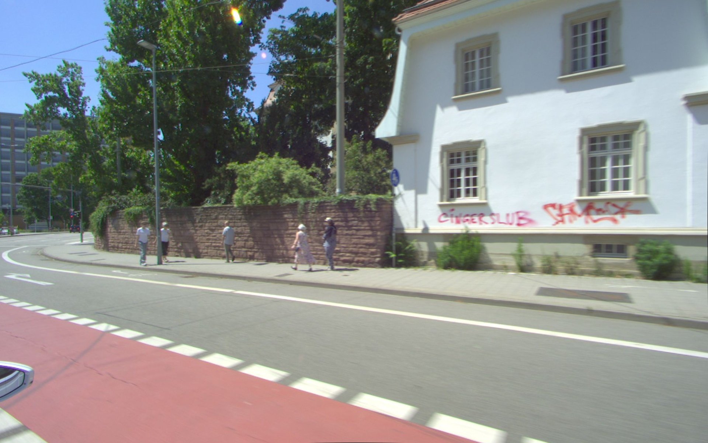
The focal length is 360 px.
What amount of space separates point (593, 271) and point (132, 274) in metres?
14.4

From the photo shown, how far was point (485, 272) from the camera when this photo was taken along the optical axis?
35.5ft

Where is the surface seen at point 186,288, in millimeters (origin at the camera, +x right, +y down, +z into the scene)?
(-4435, 1536, 9558)

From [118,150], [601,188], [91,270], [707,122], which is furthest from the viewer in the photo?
[118,150]

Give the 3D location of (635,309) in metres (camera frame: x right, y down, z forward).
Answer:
(5.04, 1.41, 6.48)

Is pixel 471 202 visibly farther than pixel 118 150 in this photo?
No

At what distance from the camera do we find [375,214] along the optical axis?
12.2 meters

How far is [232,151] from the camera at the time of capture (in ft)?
66.9

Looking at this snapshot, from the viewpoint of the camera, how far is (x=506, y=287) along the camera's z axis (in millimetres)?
8733

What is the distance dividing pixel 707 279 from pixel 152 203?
2583cm

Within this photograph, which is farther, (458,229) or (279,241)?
(279,241)

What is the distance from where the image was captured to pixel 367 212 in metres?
12.3

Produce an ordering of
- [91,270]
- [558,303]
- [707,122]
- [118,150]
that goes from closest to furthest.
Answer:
1. [558,303]
2. [707,122]
3. [91,270]
4. [118,150]

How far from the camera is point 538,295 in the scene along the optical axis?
7.88m

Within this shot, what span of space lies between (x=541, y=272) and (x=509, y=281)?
160cm

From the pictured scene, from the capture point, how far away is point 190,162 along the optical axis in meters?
21.4

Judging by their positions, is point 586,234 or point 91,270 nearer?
point 586,234

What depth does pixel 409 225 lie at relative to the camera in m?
12.5

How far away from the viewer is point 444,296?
315 inches

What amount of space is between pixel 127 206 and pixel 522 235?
71.9 feet

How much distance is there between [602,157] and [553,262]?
300 centimetres

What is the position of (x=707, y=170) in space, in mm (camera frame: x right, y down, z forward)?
(8340, -1305, 8558)

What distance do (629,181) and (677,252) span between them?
2018 mm
